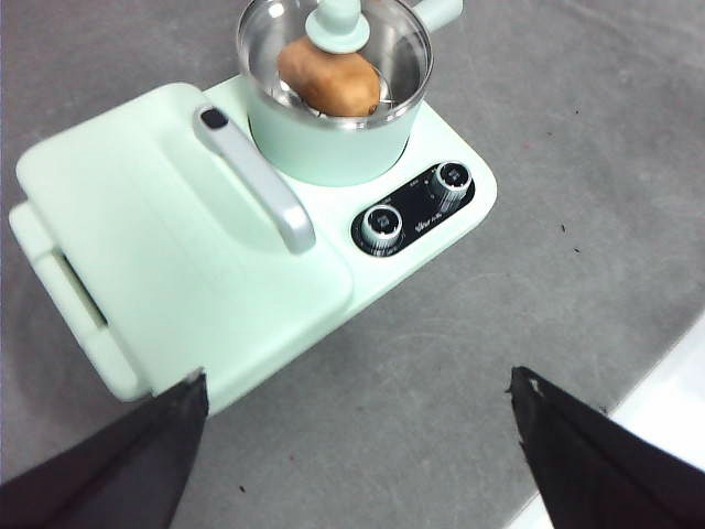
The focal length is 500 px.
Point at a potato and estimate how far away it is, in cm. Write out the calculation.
Location: (336, 83)
Edges: (277, 62), (379, 96)
Apparent size = √((379 - 277)² + (96 - 62)²) = 108 px
Physical size ≈ 8.9 cm
Depth = focal length · physical size / apparent size = 500 · 8.9 / 108 = 41.2 cm
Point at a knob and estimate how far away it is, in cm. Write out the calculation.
Location: (380, 230)
Edges: (381, 205), (381, 248)
Apparent size = 248 - 205 = 43 px
Physical size ≈ 3.7 cm
Depth = focal length · physical size / apparent size = 500 · 3.7 / 43 = 43.0 cm
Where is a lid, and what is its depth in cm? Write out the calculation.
Location: (398, 46)
Edges: (240, 64), (431, 64)
Apparent size = 431 - 240 = 191 px
Physical size ≈ 15.1 cm
Depth = focal length · physical size / apparent size = 500 · 15.1 / 191 = 39.5 cm
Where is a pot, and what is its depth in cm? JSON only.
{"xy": [320, 149], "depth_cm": 40.0}
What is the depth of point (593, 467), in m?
0.085
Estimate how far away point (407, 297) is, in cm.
48.0
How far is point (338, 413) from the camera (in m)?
0.428
